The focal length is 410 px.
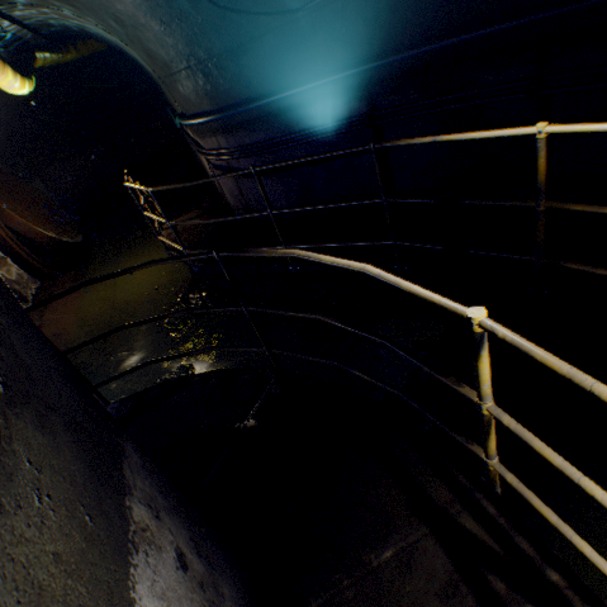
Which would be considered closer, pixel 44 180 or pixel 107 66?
pixel 44 180

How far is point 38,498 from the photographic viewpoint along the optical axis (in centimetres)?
82

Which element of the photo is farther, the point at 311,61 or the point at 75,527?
the point at 311,61

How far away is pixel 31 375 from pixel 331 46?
15.6ft

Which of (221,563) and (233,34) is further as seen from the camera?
(233,34)

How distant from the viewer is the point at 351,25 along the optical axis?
4.44m

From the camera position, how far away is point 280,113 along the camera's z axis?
5.40 meters

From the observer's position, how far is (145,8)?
16.3 feet

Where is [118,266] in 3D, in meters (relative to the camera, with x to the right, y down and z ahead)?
(-4.80, -0.88, 10.51)

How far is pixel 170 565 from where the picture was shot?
1.26 meters

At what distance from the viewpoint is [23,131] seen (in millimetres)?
12343

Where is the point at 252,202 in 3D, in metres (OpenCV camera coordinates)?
(-0.83, -1.58, 6.69)

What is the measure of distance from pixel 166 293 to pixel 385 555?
7.15 meters

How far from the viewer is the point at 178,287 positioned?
27.3 feet

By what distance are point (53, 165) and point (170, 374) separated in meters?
11.3

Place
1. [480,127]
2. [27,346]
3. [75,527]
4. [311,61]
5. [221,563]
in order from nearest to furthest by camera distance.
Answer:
[75,527] < [27,346] < [221,563] < [480,127] < [311,61]

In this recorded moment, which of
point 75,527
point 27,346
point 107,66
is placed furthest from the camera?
point 107,66

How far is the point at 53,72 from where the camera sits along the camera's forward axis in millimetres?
12935

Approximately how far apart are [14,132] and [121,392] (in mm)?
10035

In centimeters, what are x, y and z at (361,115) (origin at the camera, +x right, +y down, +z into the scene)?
(67, -213, 496)

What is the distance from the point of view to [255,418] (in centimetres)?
321

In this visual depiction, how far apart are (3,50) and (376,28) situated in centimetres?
830

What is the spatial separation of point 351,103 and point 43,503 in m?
5.08
